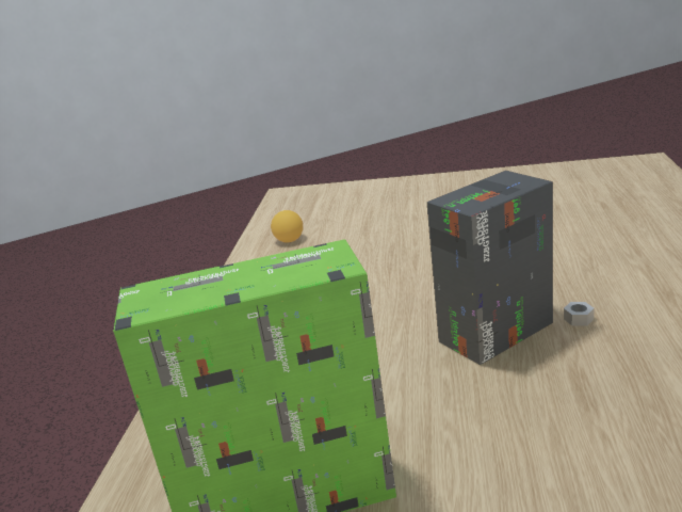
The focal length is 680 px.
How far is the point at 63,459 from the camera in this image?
1.580 m

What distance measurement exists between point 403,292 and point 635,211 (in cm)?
36.4

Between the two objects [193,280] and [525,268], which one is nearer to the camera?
[193,280]

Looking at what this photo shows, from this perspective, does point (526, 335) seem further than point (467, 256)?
Yes

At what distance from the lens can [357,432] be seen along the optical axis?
1.575 feet

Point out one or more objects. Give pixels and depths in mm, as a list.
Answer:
- nut (579, 314): 684 mm
- ball (287, 226): 956 mm
- box (492, 262): 618 mm

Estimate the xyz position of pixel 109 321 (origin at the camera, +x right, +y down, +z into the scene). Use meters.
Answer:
(-0.747, 0.211, 2.175)

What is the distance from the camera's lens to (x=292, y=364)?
0.446m

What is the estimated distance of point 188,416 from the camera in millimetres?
443

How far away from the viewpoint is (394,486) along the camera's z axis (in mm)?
508

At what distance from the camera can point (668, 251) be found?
807 millimetres

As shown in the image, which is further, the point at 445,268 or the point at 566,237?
the point at 566,237

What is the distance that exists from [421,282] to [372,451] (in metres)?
0.356

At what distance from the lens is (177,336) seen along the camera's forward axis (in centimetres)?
41.9

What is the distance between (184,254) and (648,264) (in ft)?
6.710

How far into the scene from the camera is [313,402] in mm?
462

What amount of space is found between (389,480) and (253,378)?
14.2cm

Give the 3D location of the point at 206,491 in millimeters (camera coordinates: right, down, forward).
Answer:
(-94, 164, 470)
